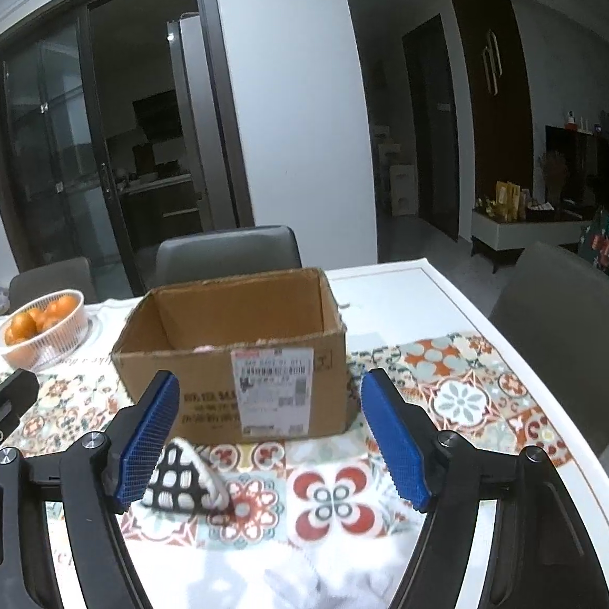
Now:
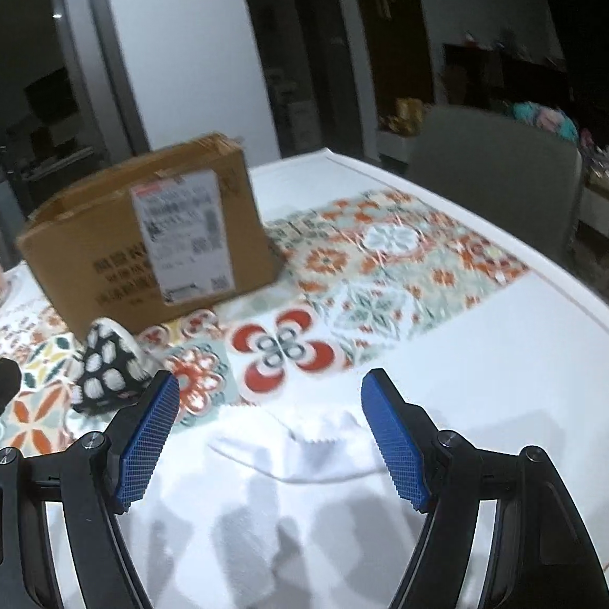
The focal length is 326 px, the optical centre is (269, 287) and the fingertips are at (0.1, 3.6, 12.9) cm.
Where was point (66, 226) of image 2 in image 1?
[165, 362]
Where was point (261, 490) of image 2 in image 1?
out of view
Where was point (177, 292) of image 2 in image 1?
[256, 428]
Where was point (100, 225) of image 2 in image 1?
[196, 370]
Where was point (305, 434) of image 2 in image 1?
[329, 584]
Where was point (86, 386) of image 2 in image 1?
[158, 495]
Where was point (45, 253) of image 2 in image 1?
[136, 373]
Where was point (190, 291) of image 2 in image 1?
[268, 429]
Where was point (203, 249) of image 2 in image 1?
[287, 404]
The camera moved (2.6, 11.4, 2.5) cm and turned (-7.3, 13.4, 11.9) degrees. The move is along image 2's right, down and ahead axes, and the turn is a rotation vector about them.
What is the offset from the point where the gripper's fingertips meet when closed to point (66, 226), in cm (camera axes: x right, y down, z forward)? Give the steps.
Match in image 1: (165, 362)
Lens distortion: too large to triangulate
Depth ≈ 24.1 cm
Right of the camera ≈ -17.7 cm
Down from the camera ≈ -5.4 cm
From the fingertips = (right, down, depth) − fingertips = (-17.7, -5.4, 24.1) − (0.1, 3.6, 12.9) = (-17.8, -9.0, 11.2) cm
If I closed now, would that point be between the fingertips? no
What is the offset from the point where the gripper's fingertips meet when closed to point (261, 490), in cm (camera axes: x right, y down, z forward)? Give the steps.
Match in image 1: out of view, so can't triangulate
Depth ≈ 17.9 cm
Right of the camera ≈ -0.5 cm
Down from the camera ≈ 12.9 cm
From the fingertips = (right, down, depth) − fingertips = (-0.5, 12.9, 17.9) − (0.1, 3.6, 12.9) = (-0.6, 9.3, 5.0) cm
If I closed now, would that point be between the fingertips? no
